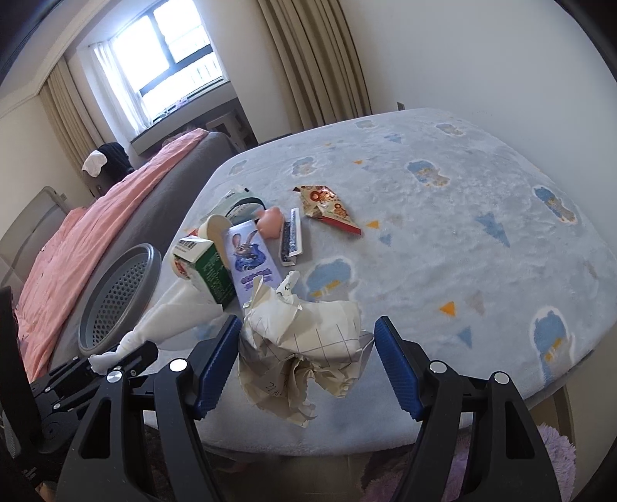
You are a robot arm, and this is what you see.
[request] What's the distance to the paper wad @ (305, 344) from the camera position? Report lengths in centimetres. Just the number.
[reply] 9.5
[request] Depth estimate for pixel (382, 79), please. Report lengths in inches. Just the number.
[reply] 44.8
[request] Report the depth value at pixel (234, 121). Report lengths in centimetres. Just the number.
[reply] 193.9
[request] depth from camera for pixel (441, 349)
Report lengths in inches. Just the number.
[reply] 6.0
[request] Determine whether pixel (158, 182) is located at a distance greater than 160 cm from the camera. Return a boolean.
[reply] False
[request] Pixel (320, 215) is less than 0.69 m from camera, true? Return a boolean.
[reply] True
